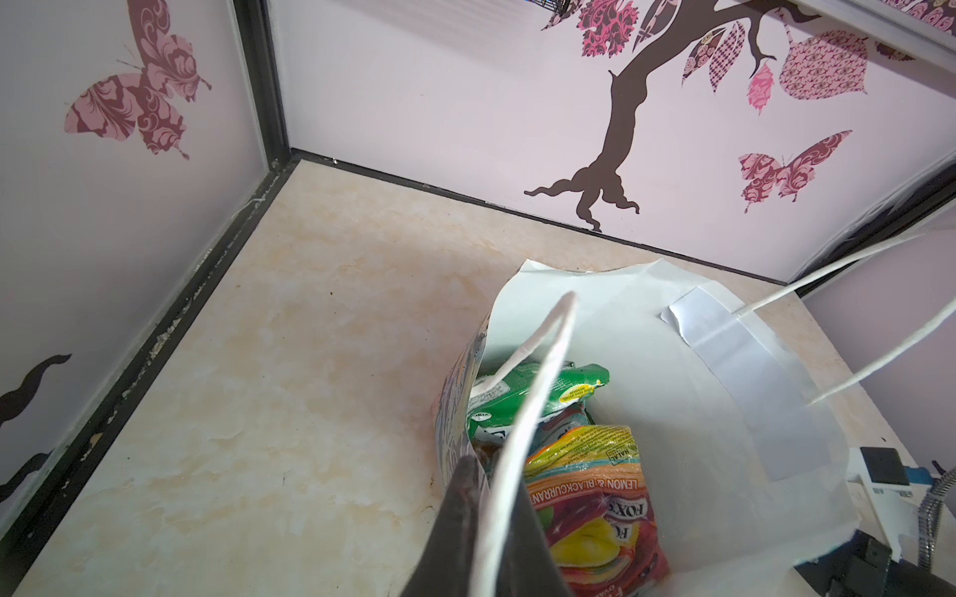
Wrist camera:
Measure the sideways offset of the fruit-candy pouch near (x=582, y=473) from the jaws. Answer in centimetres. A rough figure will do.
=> 6 to the right
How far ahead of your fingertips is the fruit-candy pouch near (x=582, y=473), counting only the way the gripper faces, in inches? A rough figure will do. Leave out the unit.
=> 3
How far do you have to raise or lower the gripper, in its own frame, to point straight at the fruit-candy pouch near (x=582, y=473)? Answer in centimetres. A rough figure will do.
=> 10 down
